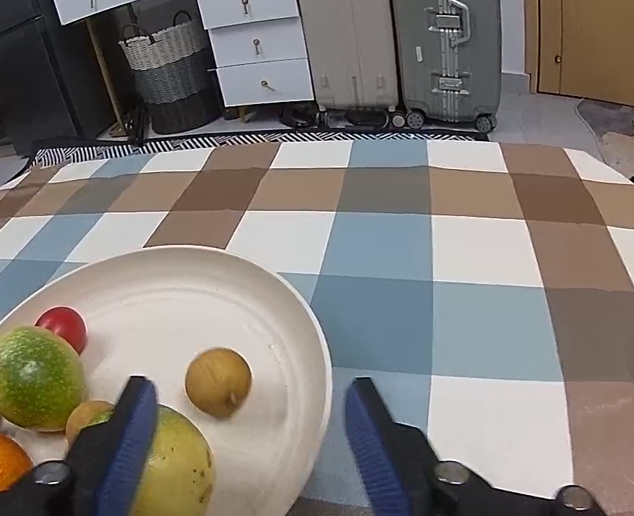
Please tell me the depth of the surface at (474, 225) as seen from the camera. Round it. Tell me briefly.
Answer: 0.3 metres, roughly.
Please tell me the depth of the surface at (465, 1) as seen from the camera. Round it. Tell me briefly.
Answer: 1.3 metres, roughly.
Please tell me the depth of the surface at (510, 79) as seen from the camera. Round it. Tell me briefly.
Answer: 2.1 metres, roughly.
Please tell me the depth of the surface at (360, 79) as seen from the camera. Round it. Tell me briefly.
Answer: 1.6 metres, roughly.
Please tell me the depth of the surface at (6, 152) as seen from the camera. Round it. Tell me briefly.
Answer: 2.6 metres, roughly.
